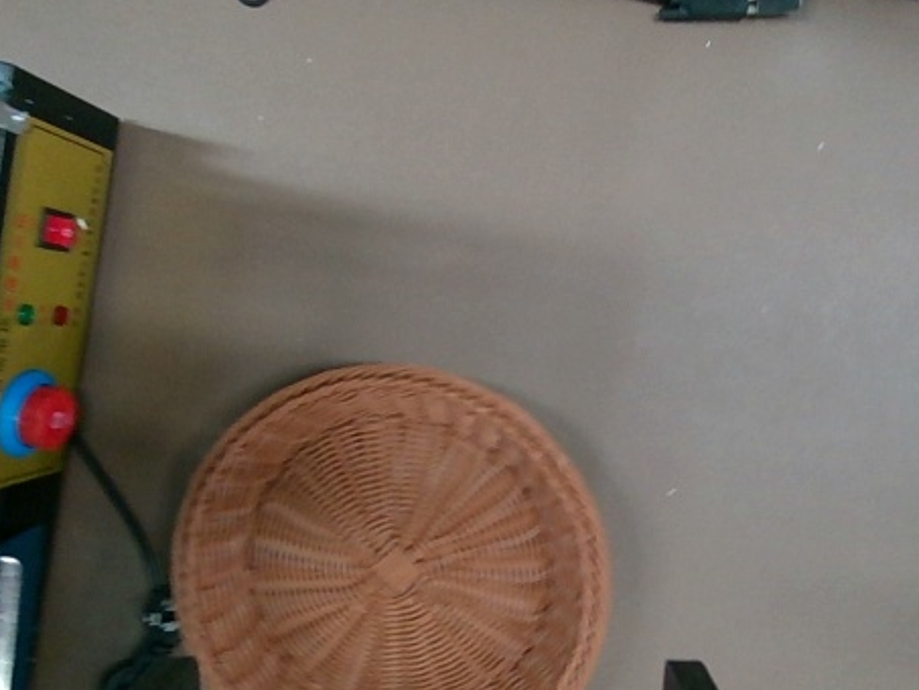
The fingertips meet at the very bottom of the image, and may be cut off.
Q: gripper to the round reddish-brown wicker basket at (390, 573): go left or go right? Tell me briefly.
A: Left, I think.
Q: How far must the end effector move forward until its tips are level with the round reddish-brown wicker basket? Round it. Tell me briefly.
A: 15 inches.
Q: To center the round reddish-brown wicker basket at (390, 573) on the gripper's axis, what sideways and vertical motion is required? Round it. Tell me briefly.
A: It's 2 inches left and 5 inches down.
